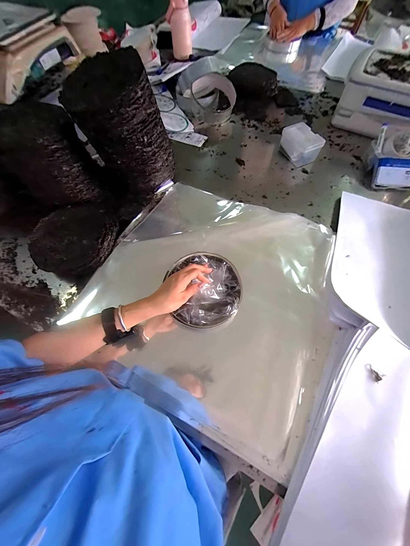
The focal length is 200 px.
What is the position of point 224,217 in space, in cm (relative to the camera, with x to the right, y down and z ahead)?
(5.5, -15.7, 58.1)

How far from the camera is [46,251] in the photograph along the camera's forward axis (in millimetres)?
536

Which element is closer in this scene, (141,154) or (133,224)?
(141,154)

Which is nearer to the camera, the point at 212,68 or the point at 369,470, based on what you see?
the point at 369,470

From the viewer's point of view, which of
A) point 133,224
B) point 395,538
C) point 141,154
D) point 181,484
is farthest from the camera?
point 133,224

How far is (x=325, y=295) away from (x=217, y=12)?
1.860 metres

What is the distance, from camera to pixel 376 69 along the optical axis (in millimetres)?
693

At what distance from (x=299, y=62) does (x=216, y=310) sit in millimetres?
1510

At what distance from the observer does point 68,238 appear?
1.811 feet

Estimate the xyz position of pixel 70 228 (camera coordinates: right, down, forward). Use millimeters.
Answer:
(-370, -121, 560)

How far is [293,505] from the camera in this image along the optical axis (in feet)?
1.127

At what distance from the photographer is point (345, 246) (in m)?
0.550

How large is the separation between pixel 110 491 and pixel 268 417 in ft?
1.032

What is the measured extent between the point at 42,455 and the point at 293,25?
1818mm

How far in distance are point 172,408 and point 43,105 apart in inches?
33.96

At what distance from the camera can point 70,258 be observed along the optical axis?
0.526 metres

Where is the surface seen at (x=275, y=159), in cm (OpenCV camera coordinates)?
(25.4, -40.7, 73.0)

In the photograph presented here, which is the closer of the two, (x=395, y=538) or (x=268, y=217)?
(x=395, y=538)

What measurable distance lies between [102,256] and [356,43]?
1.626m

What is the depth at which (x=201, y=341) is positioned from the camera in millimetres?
486

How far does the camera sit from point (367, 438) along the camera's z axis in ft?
1.239

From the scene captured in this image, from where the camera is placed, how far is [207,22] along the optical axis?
4.139ft

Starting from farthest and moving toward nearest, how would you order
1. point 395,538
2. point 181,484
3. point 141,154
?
1. point 141,154
2. point 395,538
3. point 181,484
